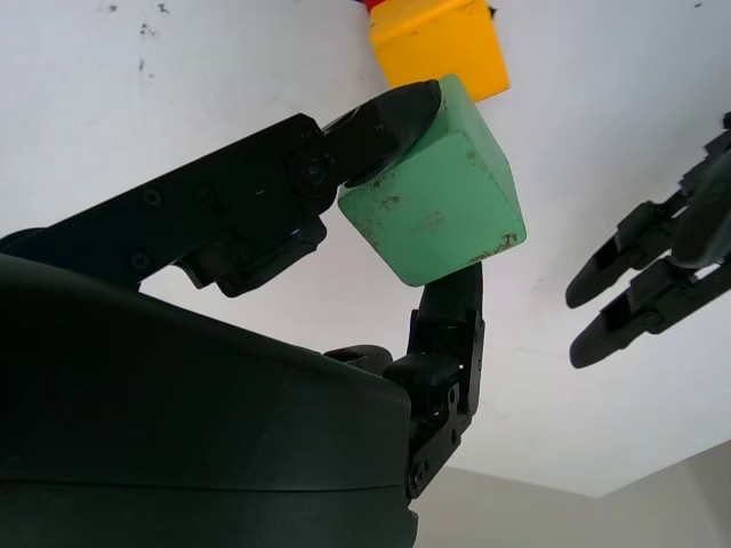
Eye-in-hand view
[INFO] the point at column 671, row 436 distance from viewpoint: 64 centimeters.
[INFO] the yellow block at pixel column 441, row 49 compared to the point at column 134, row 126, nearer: The yellow block at pixel column 441, row 49.
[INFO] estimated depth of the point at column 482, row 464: 72 centimeters.
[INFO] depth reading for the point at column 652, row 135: 31 centimeters.
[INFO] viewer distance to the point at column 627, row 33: 27 centimeters.
